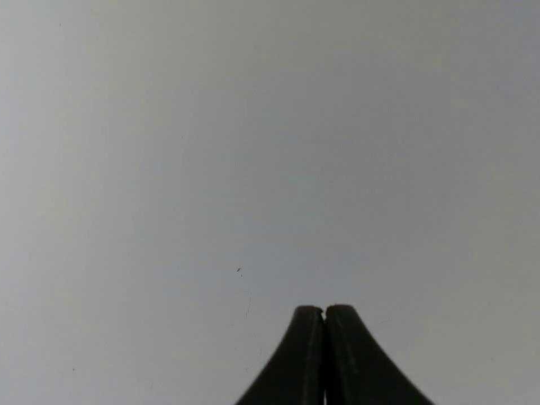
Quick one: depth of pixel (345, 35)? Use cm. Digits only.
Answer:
60.6
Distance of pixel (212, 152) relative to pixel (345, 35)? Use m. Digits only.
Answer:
0.219
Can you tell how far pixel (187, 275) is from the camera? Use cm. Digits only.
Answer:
66.8
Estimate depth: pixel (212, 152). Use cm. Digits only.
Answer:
66.1
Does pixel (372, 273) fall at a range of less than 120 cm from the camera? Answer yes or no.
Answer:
yes
